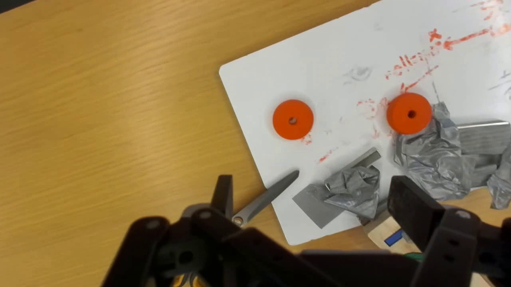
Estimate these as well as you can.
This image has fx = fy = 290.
If someone slid the orange disc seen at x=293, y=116 over to the scissors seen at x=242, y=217, would it travel up or down in the frame?
down
To bring the orange disc to the whiteboard seen at x=426, y=47, is the motion to the right or to the left in the image?
right
In the photo, is the whiteboard seen at x=426, y=47 further right or further left than the scissors?
right
To get the whiteboard seen at x=426, y=47 to the scissors, which way does it have to go in the frame: down or up?
down
Is the orange disc less than 0.79 in wide from edge to edge? Answer yes or no.
no
